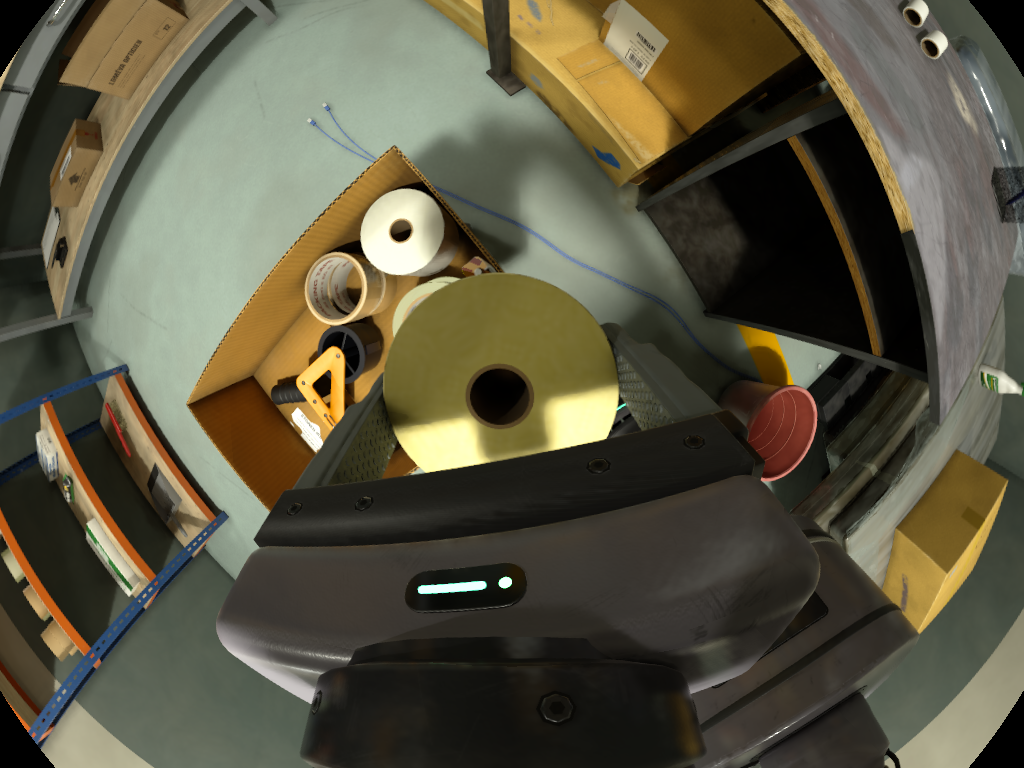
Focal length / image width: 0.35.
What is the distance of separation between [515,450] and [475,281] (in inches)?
2.97

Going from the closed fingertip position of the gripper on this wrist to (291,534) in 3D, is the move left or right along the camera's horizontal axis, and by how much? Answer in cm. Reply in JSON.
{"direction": "left", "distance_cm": 4.3}

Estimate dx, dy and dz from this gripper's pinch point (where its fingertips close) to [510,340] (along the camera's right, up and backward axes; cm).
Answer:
(0.5, 0.9, 3.9)

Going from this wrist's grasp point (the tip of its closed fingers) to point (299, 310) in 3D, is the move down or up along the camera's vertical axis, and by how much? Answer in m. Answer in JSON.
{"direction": "up", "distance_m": 0.101}

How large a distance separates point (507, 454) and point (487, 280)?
0.076 meters

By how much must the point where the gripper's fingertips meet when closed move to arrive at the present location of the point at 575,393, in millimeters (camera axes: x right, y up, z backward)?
(33, -13, 33)

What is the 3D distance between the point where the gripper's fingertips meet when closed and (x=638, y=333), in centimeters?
84.6

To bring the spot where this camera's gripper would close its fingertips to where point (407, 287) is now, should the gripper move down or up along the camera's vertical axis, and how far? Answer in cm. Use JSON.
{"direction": "up", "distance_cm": 12.6}

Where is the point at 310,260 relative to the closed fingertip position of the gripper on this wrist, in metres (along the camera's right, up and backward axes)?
(-0.233, 0.138, -0.178)

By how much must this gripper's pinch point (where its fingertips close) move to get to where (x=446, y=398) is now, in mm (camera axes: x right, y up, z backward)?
(-22, -15, 32)

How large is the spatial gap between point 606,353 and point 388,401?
0.097m

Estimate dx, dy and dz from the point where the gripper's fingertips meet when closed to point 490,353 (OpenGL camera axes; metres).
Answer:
(-0.003, 0.004, 0.038)

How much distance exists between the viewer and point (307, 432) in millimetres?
541

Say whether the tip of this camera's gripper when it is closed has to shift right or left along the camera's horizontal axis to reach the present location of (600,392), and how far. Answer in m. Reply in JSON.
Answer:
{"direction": "right", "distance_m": 0.044}

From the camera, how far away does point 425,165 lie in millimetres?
823

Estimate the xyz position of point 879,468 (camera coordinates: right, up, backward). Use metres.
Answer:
(1.065, -0.245, -0.629)

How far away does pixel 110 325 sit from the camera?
931 mm

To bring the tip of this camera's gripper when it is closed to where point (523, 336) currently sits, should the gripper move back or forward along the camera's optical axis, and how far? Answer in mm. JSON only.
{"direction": "back", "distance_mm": 40}

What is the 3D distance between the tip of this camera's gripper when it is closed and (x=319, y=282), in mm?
351

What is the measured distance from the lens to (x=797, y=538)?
3.9 cm
